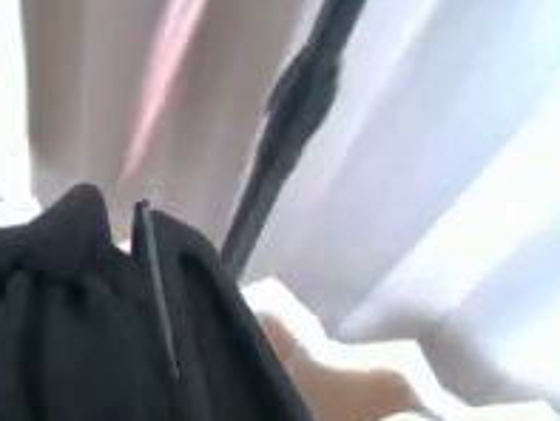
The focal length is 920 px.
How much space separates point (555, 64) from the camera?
0.856m

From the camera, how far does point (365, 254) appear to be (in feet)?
3.913

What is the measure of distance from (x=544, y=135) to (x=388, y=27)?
0.170 m

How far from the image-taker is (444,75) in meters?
0.945

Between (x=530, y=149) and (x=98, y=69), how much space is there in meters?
0.428

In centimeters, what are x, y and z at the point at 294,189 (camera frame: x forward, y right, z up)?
(115.2, 1.3, 2.4)

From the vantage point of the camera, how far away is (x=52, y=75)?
100.4 cm

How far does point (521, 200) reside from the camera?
1.020 m

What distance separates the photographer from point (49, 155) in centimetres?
112.1

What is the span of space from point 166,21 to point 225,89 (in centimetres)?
11.3

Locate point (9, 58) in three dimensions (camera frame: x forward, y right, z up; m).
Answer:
(0.827, -0.243, 0.140)

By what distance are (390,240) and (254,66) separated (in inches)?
11.16

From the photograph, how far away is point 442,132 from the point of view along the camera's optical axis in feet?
3.243

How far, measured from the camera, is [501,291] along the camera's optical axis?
1.172 metres

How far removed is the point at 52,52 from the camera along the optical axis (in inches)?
38.16

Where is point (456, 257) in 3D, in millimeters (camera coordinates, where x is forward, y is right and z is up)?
(1129, 192, -55)
